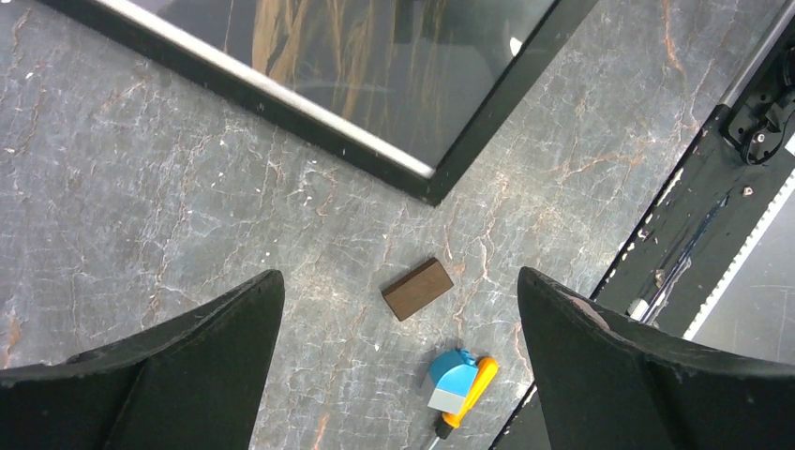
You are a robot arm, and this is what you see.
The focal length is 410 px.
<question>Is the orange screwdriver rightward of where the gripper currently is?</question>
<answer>Yes.</answer>
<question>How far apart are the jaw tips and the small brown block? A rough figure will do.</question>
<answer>Approximately 9 in.</answer>
